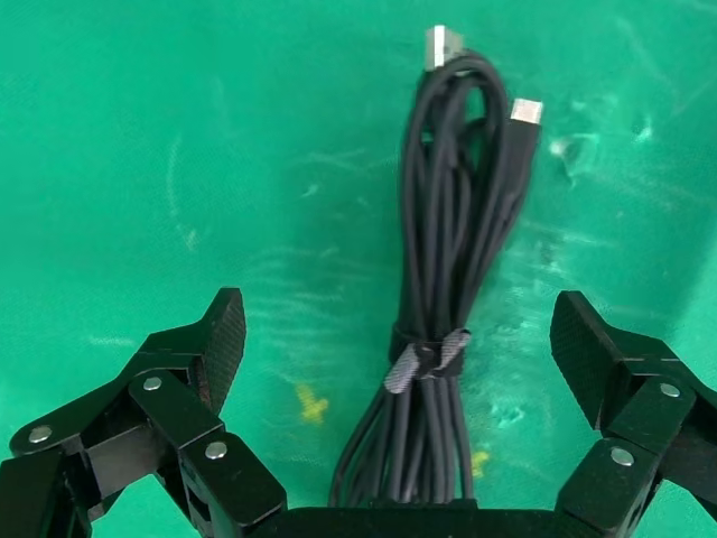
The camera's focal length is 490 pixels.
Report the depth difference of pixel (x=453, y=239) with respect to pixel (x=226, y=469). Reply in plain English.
By about 6.8cm.
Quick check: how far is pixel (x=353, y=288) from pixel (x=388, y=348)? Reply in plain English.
Around 2.5cm, point to point.
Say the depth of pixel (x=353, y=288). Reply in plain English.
It's roughly 17.5cm from the lens.
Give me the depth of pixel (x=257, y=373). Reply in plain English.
Approximately 18.8cm.
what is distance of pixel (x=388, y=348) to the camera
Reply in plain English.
The depth is 17.7cm.
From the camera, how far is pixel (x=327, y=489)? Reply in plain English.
It's about 19.2cm away.
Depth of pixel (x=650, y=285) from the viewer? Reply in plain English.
About 15.9cm.
